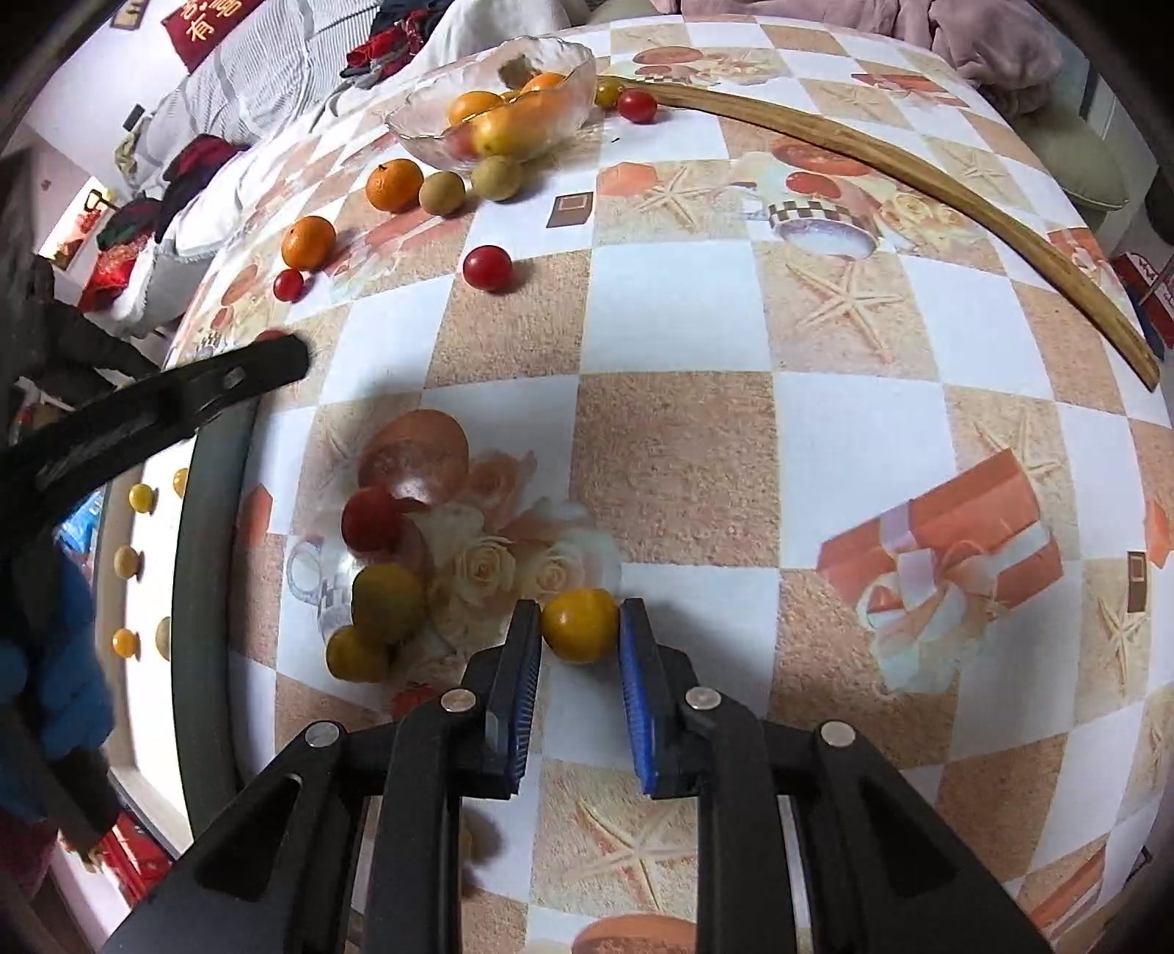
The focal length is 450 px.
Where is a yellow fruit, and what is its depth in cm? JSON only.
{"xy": [580, 621], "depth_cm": 10.8}
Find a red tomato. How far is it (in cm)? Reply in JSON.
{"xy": [486, 266], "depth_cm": 16.3}
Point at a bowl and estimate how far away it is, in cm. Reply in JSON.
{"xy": [527, 127], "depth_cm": 16.6}
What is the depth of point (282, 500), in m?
0.184
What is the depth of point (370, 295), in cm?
20.3
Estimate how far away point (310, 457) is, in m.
0.184
